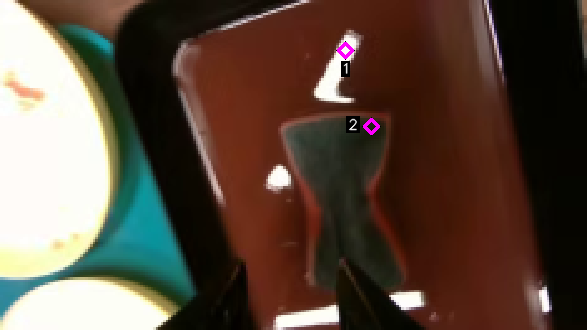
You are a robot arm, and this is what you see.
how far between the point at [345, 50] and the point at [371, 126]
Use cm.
4.8
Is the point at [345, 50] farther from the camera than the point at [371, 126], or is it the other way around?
point at [345, 50]
